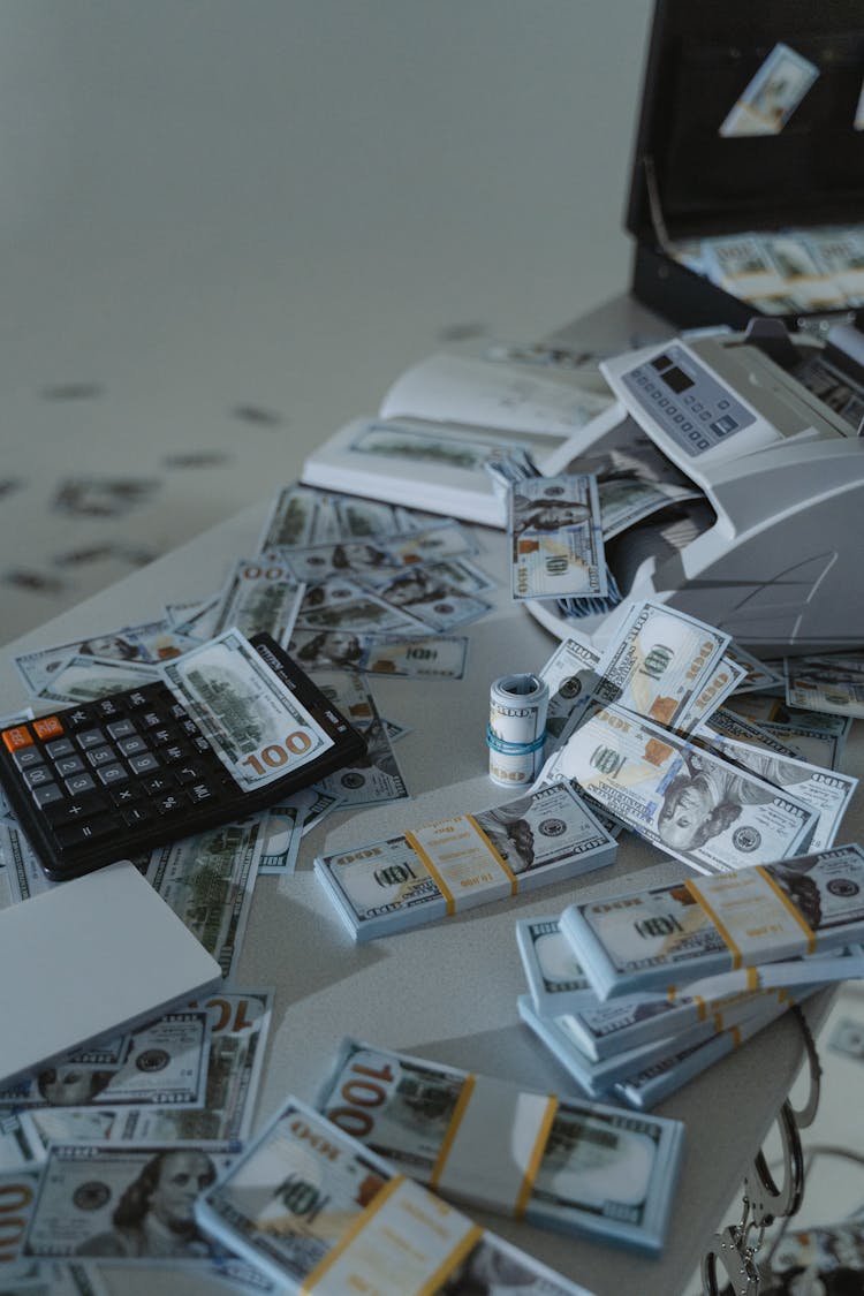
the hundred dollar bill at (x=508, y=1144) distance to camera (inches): 31.2
